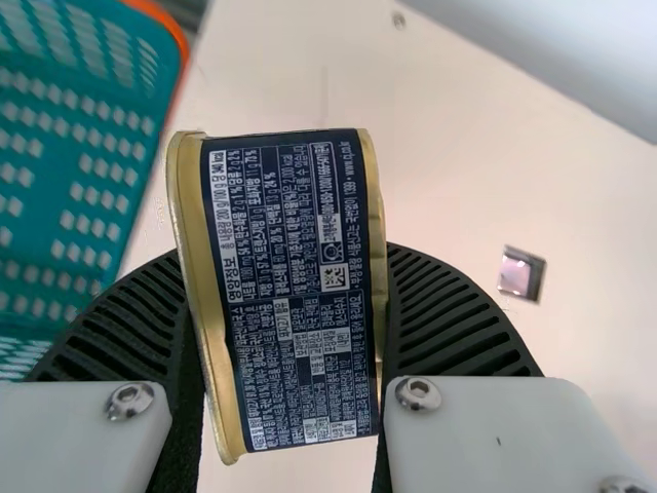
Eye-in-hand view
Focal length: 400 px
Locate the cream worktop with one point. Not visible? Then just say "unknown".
(x=431, y=163)

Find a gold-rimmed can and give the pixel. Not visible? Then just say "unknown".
(x=297, y=298)

